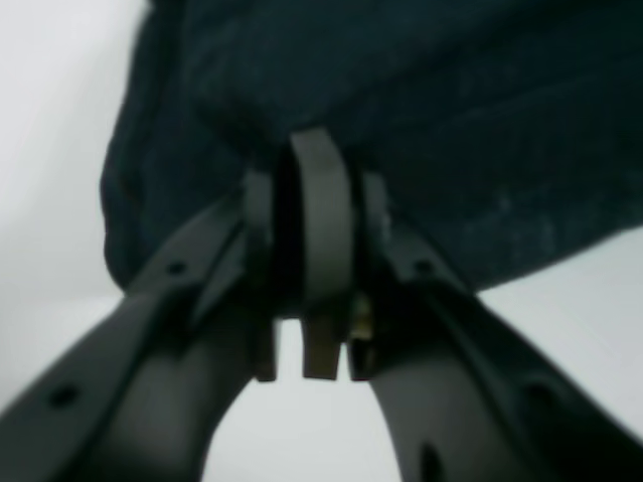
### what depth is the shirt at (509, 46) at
About 0.184 m

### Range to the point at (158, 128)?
About 0.227 m

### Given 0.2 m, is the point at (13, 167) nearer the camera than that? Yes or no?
No

